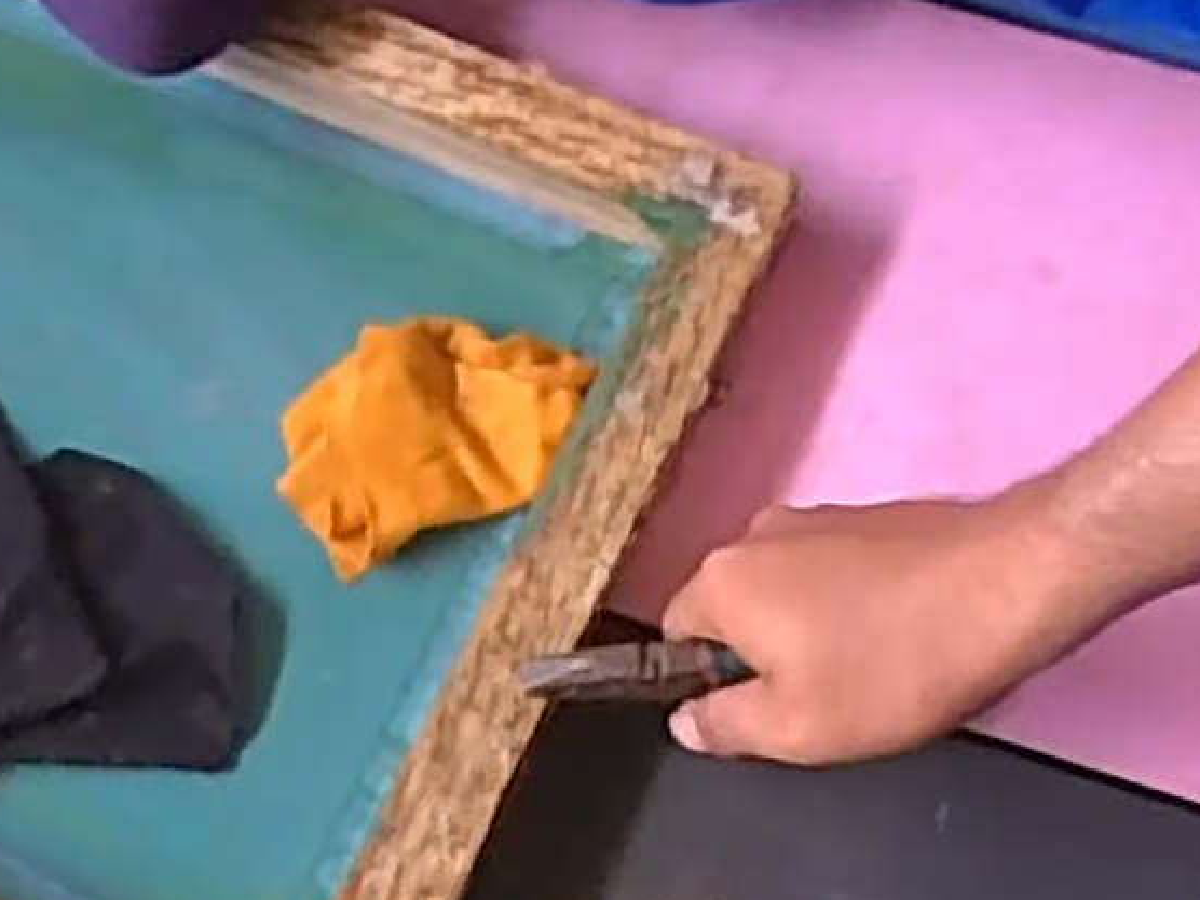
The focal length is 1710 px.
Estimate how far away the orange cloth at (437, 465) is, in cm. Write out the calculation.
Endpoints: (279, 427), (573, 427)
Physical size ≈ 10.3 cm
Size in the image = 573 − 279 = 294 px
Depth = focal length × physical size ÷ size in the image = 1710 × 10.3 ÷ 294 = 59.9 cm
